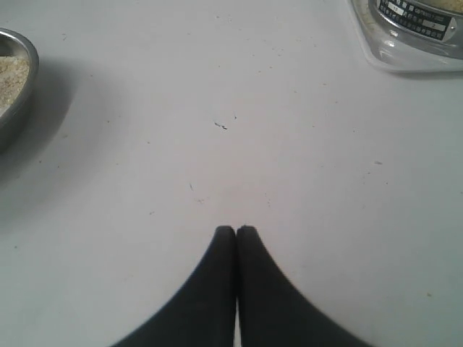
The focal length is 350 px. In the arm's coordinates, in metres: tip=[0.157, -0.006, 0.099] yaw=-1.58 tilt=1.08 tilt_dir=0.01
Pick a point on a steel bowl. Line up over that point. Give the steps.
Steel bowl: pixel (15, 45)
Where the gripper would land: (237, 341)
Error right in the picture ≈ -0.227 m
Error up in the picture ≈ 0.274 m
Picture right, in the arm's axes = (cos(yaw), sin(yaw)) = (cos(-1.58), sin(-1.58)) = (-0.009, -1.000)
Picture up, in the arm's axes = (-sin(yaw), cos(yaw)) = (1.000, -0.009)
Move = error right · picture right + error up · picture up = -0.227 · (-0.009, -1.000) + 0.274 · (1.000, -0.009) = (0.276, 0.225) m
Goal = tip + move = (0.157, -0.006) + (0.276, 0.225) = (0.433, 0.219) m
Length of the move = √(0.276² + 0.225²) = 0.356 m
Lined up before the move (within 0.02 m)? 0.356 ≥ 0.02, so no
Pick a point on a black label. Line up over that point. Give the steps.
Black label: pixel (427, 23)
Where the gripper would land: (237, 341)
Error right in the picture ≈ 0.183 m
Error up in the picture ≈ 0.269 m
Picture right, in the arm's axes = (cos(yaw), sin(yaw)) = (cos(-1.58), sin(-1.58)) = (-0.009, -1.000)
Picture up, in the arm's axes = (-sin(yaw), cos(yaw)) = (1.000, -0.009)
Move = error right · picture right + error up · picture up = 0.183 · (-0.009, -1.000) + 0.269 · (1.000, -0.009) = (0.267, -0.185) m
Goal = tip + move = (0.157, -0.006) + (0.267, -0.185) = (0.424, -0.191) m
Length of the move = √(0.267² + (-0.185)²) = 0.325 m
Lined up before the move (within 0.02 m)? 0.325 ≥ 0.02, so no
